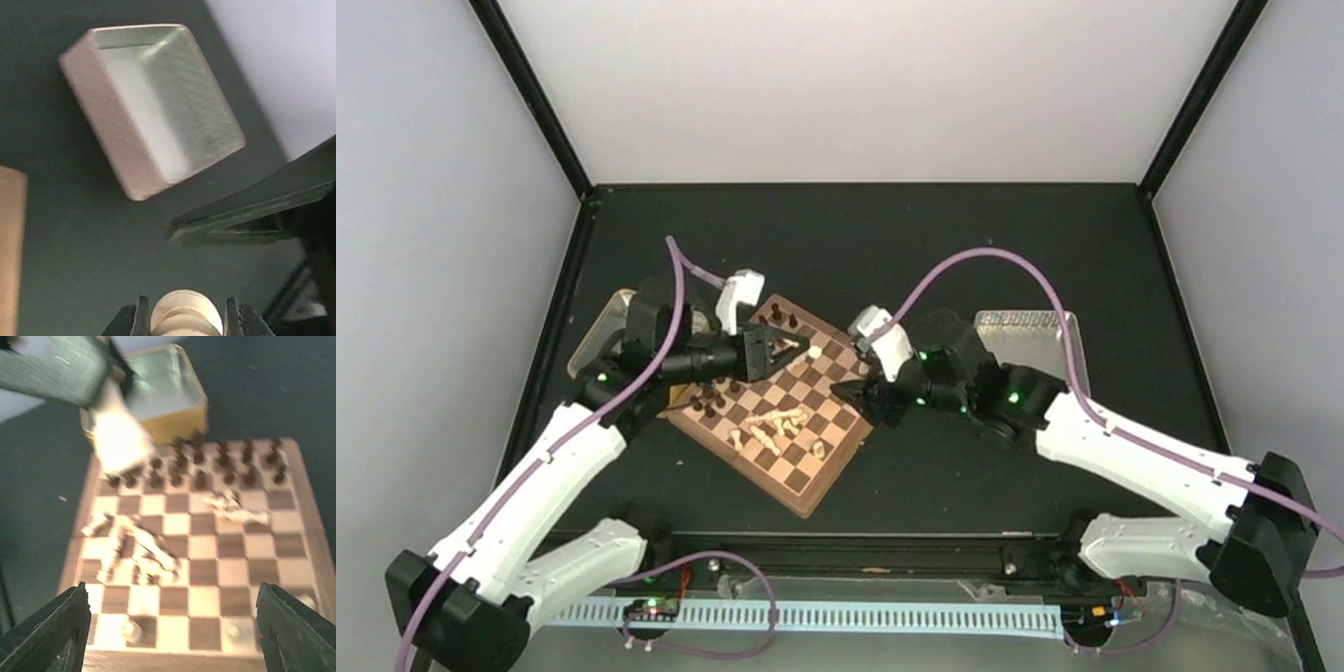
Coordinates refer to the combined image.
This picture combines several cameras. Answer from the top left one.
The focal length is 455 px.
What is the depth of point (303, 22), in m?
0.73
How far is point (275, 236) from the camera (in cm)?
21.4
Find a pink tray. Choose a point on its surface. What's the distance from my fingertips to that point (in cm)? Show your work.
Where the fingertips would meet: pixel (189, 328), depth ≈ 9.6 cm
Pink tray: pixel (104, 123), depth ≈ 45.1 cm
Forward = object depth - fingertip depth = 45.1 - 9.6 = 35.5 cm
Right of the fingertips ≈ -8.2 cm
Down from the fingertips ≈ -8.1 cm
Distance = sqrt(forward^2 + right^2 + down^2) = sqrt(35.5^2 + (-8.2)^2 + (-8.1)^2) = 37.3 cm
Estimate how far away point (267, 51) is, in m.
0.77
